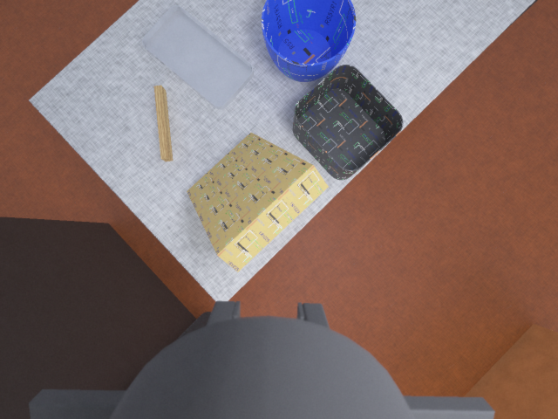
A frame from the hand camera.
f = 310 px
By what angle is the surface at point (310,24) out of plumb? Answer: about 23°
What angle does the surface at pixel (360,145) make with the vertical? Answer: about 90°
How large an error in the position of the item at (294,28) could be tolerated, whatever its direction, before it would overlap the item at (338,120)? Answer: about 1.0cm
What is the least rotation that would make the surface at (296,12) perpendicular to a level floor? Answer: about 17°
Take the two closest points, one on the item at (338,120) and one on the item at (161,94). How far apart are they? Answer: about 24.9cm
